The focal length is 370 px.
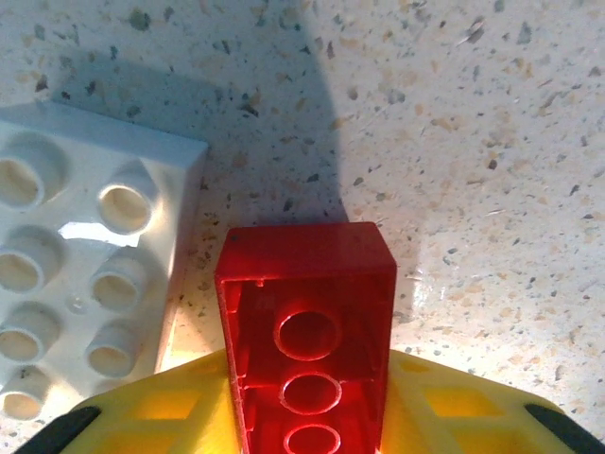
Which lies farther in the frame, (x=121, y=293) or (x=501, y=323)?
(x=501, y=323)

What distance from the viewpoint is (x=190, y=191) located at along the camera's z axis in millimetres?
66

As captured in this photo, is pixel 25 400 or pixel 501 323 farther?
pixel 501 323

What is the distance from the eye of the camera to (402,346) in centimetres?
10.2

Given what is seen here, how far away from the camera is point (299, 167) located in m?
0.079

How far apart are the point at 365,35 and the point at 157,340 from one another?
0.071m

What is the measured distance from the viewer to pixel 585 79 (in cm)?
7.5

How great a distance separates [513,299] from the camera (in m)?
0.097

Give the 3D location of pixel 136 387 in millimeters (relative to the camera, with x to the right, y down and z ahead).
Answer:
(-32, 30, 70)

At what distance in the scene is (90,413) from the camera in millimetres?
61

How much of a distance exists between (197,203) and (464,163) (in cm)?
5.8

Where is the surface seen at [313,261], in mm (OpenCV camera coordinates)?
(2, 6, 67)

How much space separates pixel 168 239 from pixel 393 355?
2.18 inches

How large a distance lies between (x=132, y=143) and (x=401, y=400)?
0.214ft

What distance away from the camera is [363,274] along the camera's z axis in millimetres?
70

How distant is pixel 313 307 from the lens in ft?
0.225
